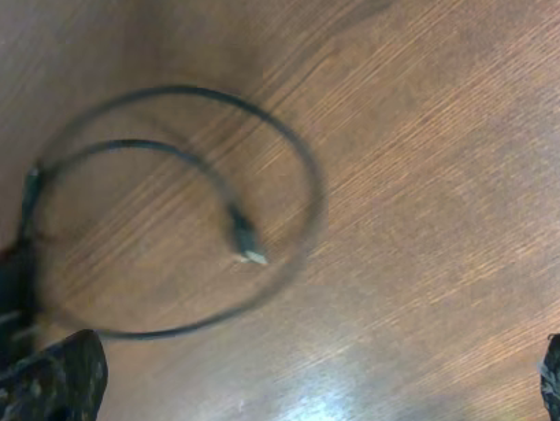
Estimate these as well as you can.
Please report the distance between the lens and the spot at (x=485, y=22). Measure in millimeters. 254
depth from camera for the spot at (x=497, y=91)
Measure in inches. 10.2
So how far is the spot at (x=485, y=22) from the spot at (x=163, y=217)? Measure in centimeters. 29.1
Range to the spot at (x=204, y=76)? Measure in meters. 0.345
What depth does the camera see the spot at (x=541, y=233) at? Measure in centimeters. 27.0
